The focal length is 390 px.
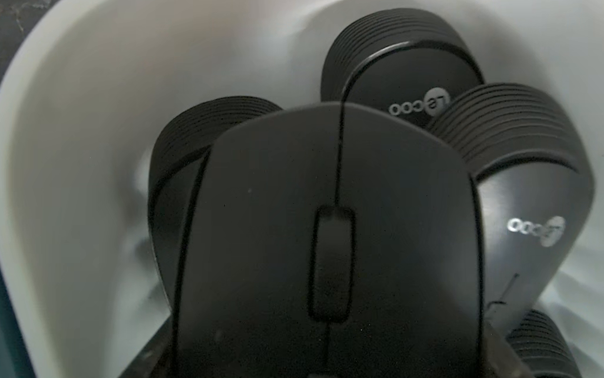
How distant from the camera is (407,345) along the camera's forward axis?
0.072 metres

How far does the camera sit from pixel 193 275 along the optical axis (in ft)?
0.241

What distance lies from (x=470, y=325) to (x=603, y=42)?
0.079 metres

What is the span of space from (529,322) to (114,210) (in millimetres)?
150

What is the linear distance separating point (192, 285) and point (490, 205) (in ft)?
0.241

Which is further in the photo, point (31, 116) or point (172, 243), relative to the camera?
point (172, 243)

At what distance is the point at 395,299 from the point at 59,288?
0.079 metres

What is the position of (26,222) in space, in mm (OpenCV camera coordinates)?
(-61, 6, 95)

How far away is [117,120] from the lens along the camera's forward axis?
0.393 ft

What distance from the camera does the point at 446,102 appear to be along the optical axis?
0.401 feet

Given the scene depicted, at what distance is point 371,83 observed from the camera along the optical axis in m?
0.122

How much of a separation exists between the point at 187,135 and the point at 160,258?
0.037 metres

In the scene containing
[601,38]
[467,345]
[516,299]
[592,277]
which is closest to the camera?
[467,345]

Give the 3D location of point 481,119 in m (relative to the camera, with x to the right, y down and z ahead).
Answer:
(0.050, -0.018, 0.105)

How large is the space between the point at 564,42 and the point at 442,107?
1.51 inches

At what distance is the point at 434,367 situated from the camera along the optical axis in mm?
73

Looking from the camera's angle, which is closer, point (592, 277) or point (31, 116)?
point (31, 116)

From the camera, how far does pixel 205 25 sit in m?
0.115

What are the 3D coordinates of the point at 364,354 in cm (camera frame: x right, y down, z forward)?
(1.1, 2.5, 7.2)

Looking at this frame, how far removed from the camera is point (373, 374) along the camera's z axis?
0.072 meters

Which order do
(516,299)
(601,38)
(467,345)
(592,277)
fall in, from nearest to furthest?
(467,345) → (601,38) → (516,299) → (592,277)

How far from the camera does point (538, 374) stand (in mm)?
143
